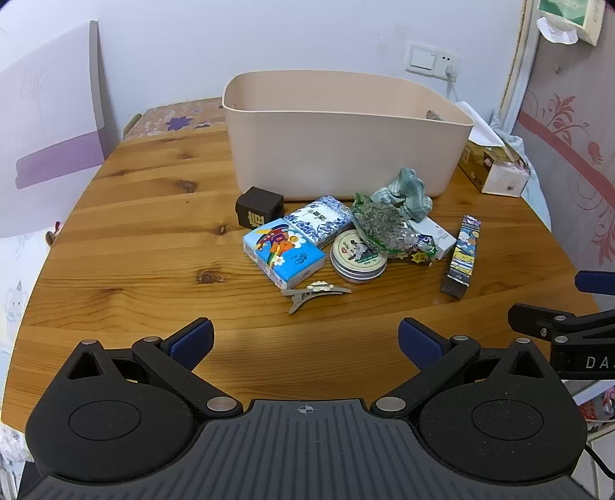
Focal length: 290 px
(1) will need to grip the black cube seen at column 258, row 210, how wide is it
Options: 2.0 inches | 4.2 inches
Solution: 2.0 inches
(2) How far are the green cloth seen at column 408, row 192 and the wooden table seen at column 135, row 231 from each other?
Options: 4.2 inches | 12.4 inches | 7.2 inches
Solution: 12.4 inches
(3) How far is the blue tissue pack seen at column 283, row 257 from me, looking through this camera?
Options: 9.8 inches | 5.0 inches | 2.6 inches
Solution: 9.8 inches
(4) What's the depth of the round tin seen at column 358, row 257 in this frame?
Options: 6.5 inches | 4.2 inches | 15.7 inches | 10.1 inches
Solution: 10.1 inches
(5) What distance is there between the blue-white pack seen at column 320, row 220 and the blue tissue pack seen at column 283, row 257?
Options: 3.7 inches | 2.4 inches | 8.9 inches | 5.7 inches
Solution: 2.4 inches
